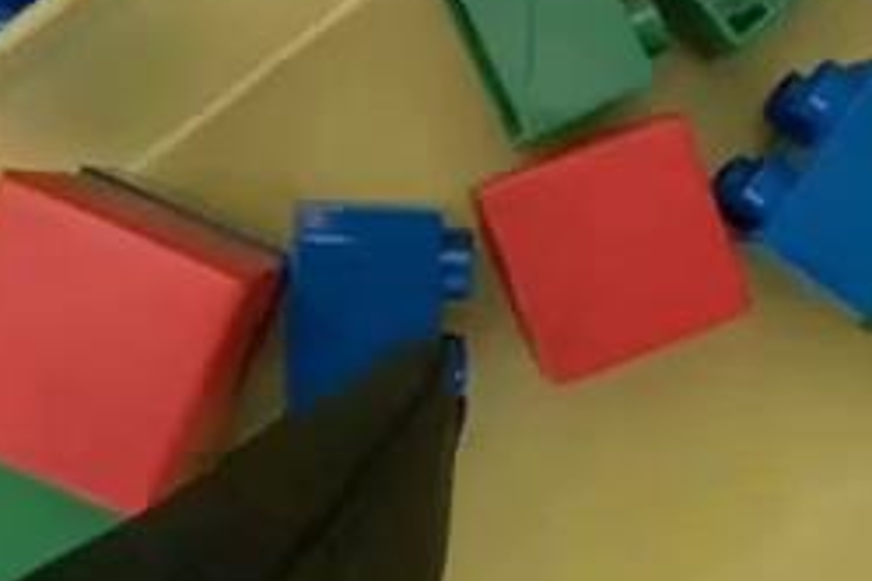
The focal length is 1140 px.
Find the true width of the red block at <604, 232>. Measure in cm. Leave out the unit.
3
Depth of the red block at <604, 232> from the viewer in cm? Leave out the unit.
15
